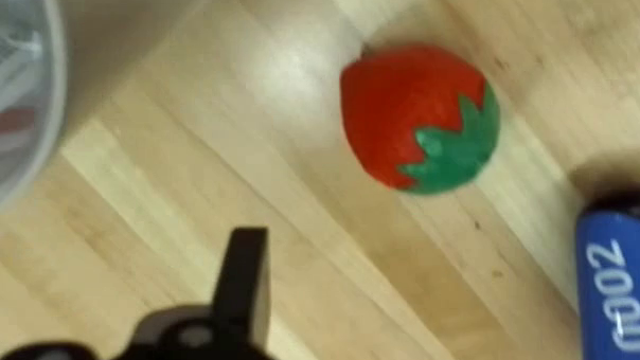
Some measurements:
1. how far past the strawberry at (414, 114) is the surface at (504, 128), depth-wise
The surface at (504, 128) is 3.5 centimeters farther back.
2. how far is the strawberry at (414, 114) from the surface at (43, 258) in real life
Around 20.4 centimeters.
3. Between the surface at (376, 121) and the surface at (497, 295), which is further from where the shot was taken?
Probably the surface at (497, 295).
4. what's the gap in depth from the surface at (103, 24) to the surface at (43, 258)
It's 20.0 centimeters deeper.
5. Roughly how far is the surface at (497, 295) from the surface at (504, 128) in the actual scene?
About 6.8 centimeters apart.
6. What's the spatial distance between the surface at (136, 166) and the surface at (376, 121)?
12.0 centimeters or so.
